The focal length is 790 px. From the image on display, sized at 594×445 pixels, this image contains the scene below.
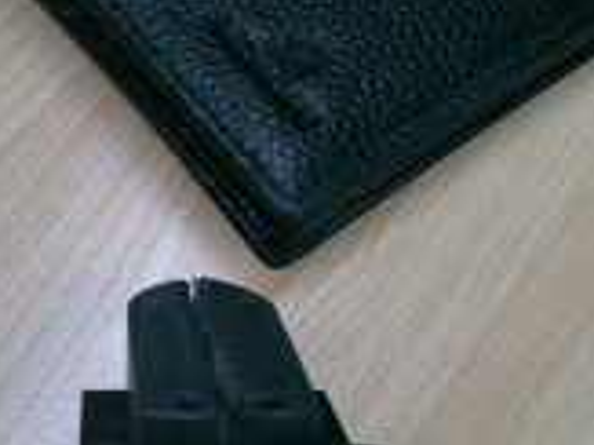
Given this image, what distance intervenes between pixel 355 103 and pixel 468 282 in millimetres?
38

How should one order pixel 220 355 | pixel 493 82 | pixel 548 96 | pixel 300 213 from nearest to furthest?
1. pixel 220 355
2. pixel 300 213
3. pixel 493 82
4. pixel 548 96

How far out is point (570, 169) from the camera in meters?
0.169

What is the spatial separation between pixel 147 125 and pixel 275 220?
34 mm

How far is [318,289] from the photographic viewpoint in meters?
0.144

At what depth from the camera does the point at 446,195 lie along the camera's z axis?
16.0cm

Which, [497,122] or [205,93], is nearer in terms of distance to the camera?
[205,93]

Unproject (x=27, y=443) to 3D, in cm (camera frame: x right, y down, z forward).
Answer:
(-4.3, 3.5, 11.9)

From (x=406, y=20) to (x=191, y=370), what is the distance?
96mm

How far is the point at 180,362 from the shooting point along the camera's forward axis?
85 millimetres

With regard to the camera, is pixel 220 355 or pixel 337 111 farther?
pixel 337 111

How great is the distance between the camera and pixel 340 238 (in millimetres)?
151

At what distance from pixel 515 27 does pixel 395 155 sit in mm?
39

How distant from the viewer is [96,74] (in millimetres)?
157

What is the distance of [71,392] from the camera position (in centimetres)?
12.5

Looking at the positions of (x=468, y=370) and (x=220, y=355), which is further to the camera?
(x=468, y=370)

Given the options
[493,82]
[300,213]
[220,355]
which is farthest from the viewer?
[493,82]

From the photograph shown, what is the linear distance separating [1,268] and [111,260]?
0.064 ft

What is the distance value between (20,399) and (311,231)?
0.057 meters

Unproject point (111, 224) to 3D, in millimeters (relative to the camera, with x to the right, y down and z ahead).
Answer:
(-34, 0, 141)

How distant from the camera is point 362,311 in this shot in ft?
0.473

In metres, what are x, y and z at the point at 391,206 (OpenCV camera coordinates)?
(0.017, -0.003, 0.156)

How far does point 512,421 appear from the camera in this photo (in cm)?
14.0
